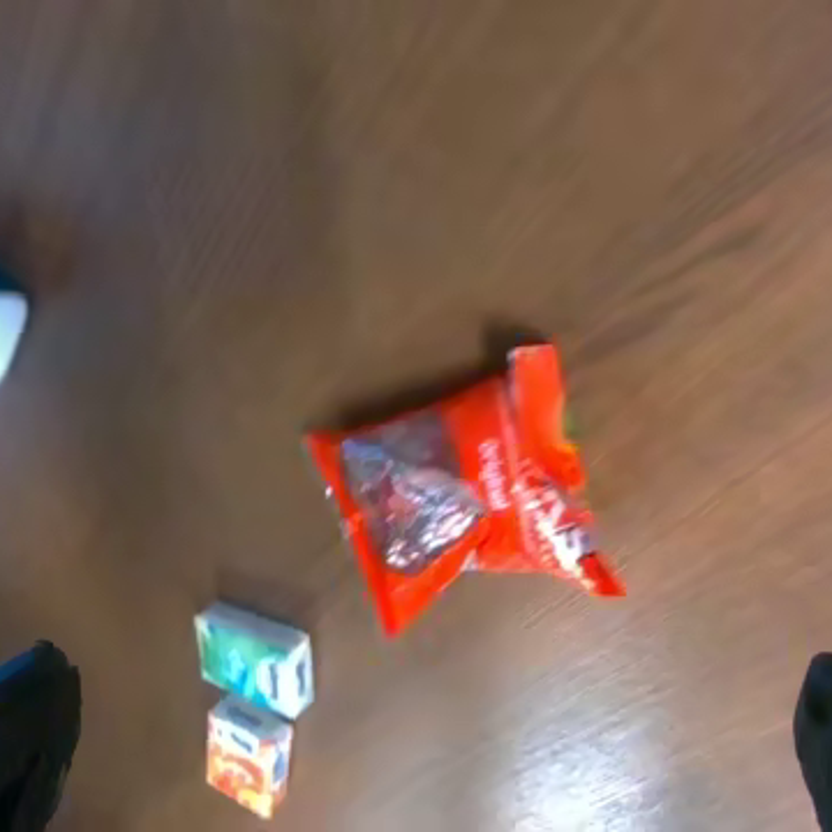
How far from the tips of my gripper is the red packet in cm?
25 centimeters.
